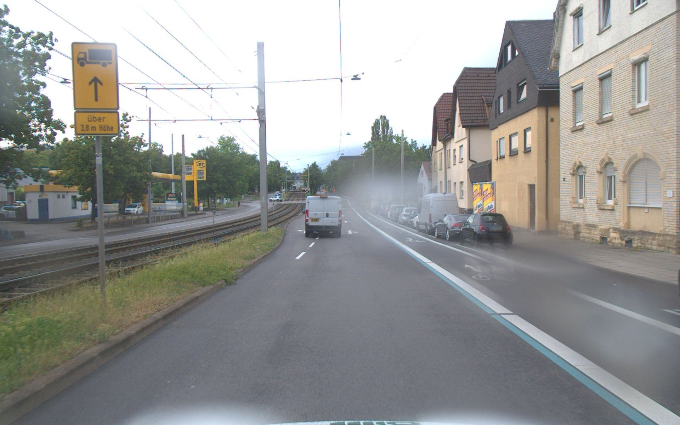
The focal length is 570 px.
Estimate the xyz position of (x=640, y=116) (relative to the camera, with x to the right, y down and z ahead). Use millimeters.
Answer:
(10367, -3108, 20074)

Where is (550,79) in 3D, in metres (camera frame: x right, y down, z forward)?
(11.20, -6.72, 31.20)

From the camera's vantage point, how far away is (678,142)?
17856mm

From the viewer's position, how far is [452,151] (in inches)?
2318

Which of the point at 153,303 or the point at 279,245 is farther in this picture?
the point at 279,245

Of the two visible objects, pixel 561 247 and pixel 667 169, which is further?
pixel 561 247

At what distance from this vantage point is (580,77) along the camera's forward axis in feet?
83.2

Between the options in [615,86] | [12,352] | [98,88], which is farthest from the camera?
[615,86]

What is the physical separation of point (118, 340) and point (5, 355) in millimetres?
1179

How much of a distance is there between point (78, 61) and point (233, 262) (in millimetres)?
7389

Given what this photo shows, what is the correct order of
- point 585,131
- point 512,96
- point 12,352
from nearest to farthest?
point 12,352 → point 585,131 → point 512,96

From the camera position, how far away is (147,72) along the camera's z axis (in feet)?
26.7

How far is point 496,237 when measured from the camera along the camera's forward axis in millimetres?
24546

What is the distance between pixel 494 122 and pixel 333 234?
1679 cm

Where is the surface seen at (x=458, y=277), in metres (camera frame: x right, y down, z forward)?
(2.64, 1.52, 13.38)

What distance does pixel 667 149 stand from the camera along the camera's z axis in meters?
18.5

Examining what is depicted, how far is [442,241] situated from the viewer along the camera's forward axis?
96.2 ft

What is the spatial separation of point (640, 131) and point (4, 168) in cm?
3122

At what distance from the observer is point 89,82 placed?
315 inches

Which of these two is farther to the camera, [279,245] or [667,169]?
[279,245]

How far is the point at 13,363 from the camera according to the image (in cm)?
506

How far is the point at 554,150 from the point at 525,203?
3885mm

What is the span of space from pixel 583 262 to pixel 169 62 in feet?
46.2
